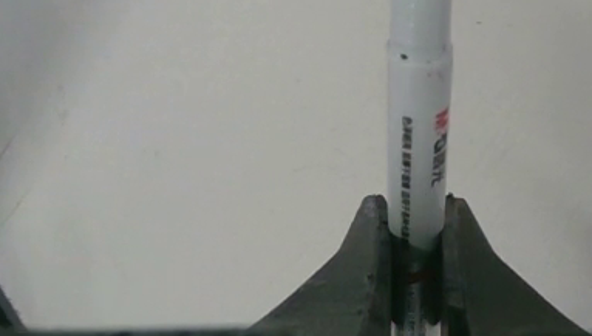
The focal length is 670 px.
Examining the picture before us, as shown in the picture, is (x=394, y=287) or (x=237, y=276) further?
(x=237, y=276)

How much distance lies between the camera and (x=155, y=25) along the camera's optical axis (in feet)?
1.451

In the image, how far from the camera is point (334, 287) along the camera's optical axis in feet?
0.304

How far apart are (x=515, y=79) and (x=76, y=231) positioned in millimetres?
294

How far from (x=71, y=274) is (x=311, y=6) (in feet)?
0.743

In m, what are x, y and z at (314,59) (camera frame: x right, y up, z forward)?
(0.011, 0.060, 0.372)

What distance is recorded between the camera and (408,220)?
0.375ft

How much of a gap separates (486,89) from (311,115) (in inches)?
3.93

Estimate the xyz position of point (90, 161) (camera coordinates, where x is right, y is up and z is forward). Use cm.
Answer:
(-12.7, 0.5, 45.9)

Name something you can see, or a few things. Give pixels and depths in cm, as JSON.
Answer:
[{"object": "dark-tipped pen", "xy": [421, 28], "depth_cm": 8.8}]

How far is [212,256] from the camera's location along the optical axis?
1.295 ft

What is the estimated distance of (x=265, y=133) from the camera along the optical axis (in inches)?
15.10

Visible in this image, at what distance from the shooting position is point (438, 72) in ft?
0.304

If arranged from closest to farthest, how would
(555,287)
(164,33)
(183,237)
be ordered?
(555,287) → (183,237) → (164,33)

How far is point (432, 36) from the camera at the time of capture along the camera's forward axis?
8.8 cm

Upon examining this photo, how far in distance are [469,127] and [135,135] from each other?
0.219 meters

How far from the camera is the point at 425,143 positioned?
0.329ft

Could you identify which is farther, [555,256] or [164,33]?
[164,33]
